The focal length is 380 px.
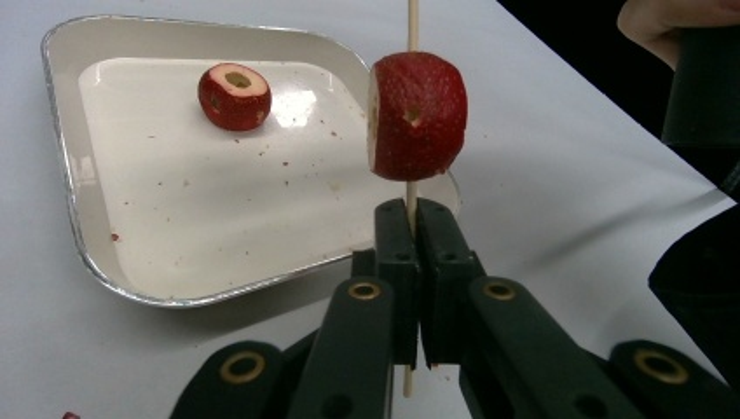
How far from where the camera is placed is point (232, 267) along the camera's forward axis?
0.136 m

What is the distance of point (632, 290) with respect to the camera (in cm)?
21.4

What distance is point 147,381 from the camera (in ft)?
0.353

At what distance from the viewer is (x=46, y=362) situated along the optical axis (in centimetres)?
10.2

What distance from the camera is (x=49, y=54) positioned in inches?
5.75

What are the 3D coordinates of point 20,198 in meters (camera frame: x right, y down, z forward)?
(-0.118, -0.004, 0.127)

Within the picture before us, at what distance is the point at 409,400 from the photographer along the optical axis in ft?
0.420

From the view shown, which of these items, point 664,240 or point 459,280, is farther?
point 664,240

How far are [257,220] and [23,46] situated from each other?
0.135 meters

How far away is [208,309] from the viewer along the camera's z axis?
126 millimetres

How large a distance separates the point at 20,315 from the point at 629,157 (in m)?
0.403

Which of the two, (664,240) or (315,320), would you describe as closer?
(315,320)

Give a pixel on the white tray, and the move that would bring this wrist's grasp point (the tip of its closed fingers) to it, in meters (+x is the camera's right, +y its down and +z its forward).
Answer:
[128,185], offset (-0.100, -0.016, 0.027)

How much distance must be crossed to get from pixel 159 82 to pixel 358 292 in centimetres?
16.6

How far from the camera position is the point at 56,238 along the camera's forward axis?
0.123 m

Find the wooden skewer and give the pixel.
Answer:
(412,194)

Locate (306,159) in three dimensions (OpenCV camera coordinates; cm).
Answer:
(-3.1, -2.4, 18.2)

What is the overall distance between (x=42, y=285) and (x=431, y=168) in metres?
0.120

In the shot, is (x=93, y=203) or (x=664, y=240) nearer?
(x=93, y=203)
